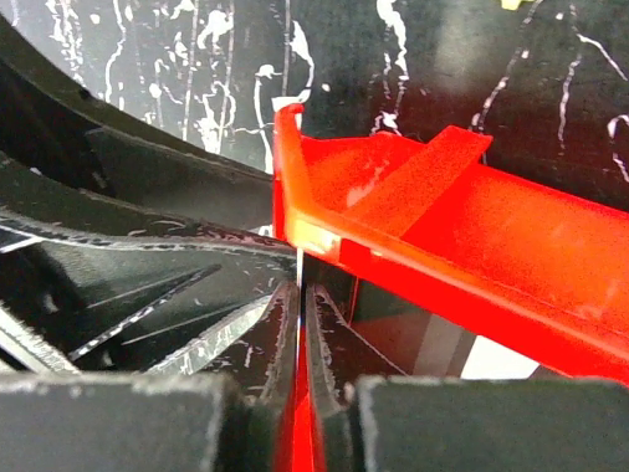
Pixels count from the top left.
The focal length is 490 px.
The distance between the lens and the spot at 327,281 is 15 centimetres.
The spot at 349,201 and the spot at 96,295 are 8 centimetres apart.
Going straight from the spot at 542,196 to the spot at 482,372 covers 8 centimetres.
Straight-line distance, the spot at 165,237 to the spot at 327,281: 5 centimetres.
Of the spot at 165,237 and the spot at 578,307, the more remote from the camera is the spot at 165,237.
When the spot at 96,295 and the spot at 482,372 are compared by camera distance, the farther is the spot at 482,372.
Seen from the camera, the spot at 542,196 lies at a depth of 14 centimetres.
Along the camera's viewing axis, the spot at 349,201 is 12 centimetres out.
